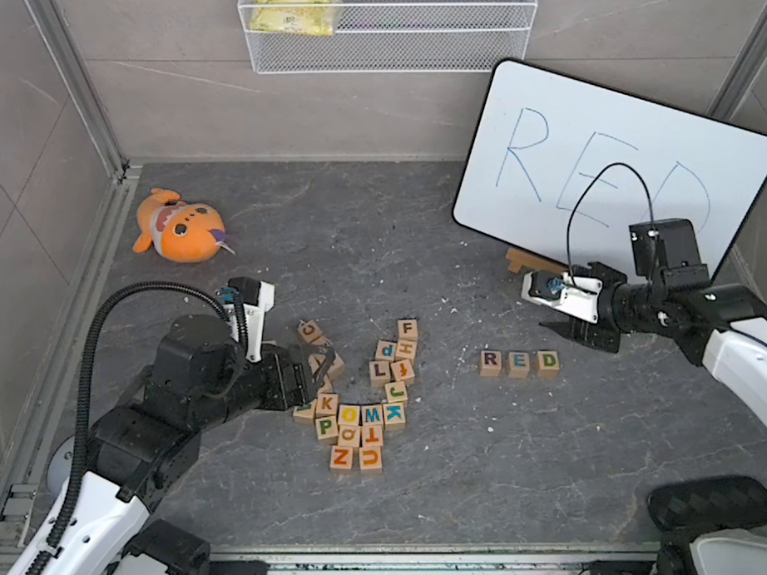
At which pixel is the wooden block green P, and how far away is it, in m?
(327, 428), 0.862 m
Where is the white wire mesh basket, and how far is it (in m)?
(289, 29), 0.881 m
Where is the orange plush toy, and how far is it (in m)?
(176, 229), 1.014 m
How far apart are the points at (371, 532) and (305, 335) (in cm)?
29.5
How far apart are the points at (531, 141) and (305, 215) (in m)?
0.442
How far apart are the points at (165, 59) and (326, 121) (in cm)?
31.6
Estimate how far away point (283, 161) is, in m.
1.235
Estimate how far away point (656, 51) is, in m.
1.078
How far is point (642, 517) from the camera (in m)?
0.812
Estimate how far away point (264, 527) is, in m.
0.804
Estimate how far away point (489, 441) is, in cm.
87.6
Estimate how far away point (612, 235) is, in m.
0.950
